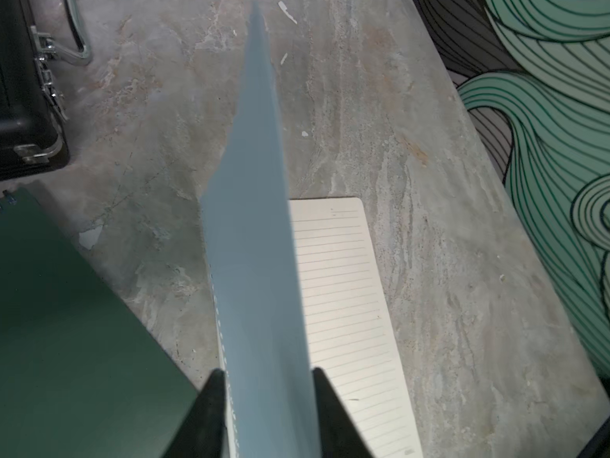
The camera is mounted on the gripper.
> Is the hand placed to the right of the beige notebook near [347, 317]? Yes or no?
no
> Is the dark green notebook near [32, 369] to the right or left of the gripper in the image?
left
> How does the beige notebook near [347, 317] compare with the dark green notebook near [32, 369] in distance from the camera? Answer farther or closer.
farther
